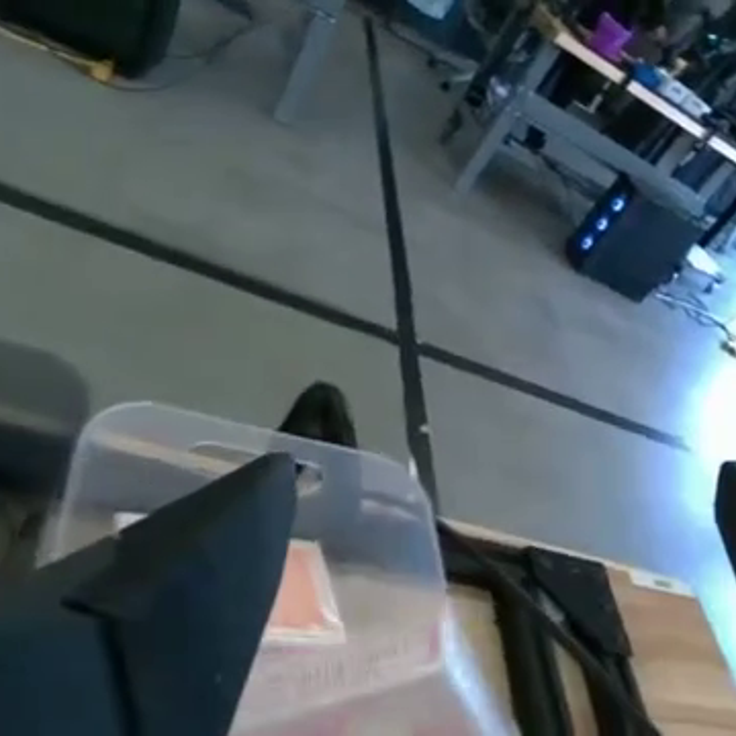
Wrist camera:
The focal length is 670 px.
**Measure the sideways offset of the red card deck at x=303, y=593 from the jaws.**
Roughly 8 cm left.

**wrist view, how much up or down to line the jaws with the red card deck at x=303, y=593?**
Offset is 15 cm down.

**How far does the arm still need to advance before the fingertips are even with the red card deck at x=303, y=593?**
About 16 cm, forward only.

